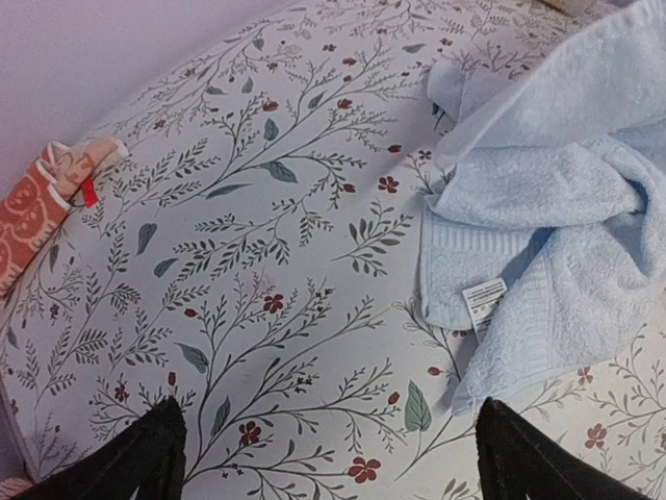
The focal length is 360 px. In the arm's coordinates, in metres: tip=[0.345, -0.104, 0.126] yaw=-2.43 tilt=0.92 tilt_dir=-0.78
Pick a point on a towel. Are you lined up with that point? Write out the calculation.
Towel: at (552, 207)
Where the gripper would land if it went straight down: (350, 417)
Gap right in the picture ≈ 0.145 m
Gap up in the picture ≈ 0.123 m
Picture right, in the arm's axes = (cos(yaw), sin(yaw)) = (cos(-2.43), sin(-2.43)) = (-0.757, -0.653)
Picture up, in the arm's axes = (-sin(yaw), cos(yaw)) = (0.653, -0.757)
Move = gap right × picture right + gap up × picture up = 0.145 × (-0.757, -0.653) + 0.123 × (0.653, -0.757) = (-0.029, -0.188) m
New position = tip + move = (0.345, -0.104) + (-0.029, -0.188) = (0.316, -0.292) m
Length of the move = √((-0.029)² + (-0.188)²) = 0.190 m
Lined up (within 0.02 m)? 0.190 ≥ 0.02, so no
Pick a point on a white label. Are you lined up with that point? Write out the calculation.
White label: at (484, 297)
Where the gripper would land if it went straight down: (350, 417)
Gap right in the picture ≈ 0.089 m
Gap up in the picture ≈ 0.070 m
Picture right, in the arm's axes = (cos(yaw), sin(yaw)) = (cos(-2.43), sin(-2.43)) = (-0.757, -0.653)
Picture up, in the arm's axes = (-sin(yaw), cos(yaw)) = (0.653, -0.757)
Move = gap right × picture right + gap up × picture up = 0.089 × (-0.757, -0.653) + 0.070 × (0.653, -0.757) = (-0.022, -0.111) m
New position = tip + move = (0.345, -0.104) + (-0.022, -0.111) = (0.323, -0.215) m
Length of the move = √((-0.022)² + (-0.111)²) = 0.113 m
Lined up (within 0.02 m)? 0.113 ≥ 0.02, so no
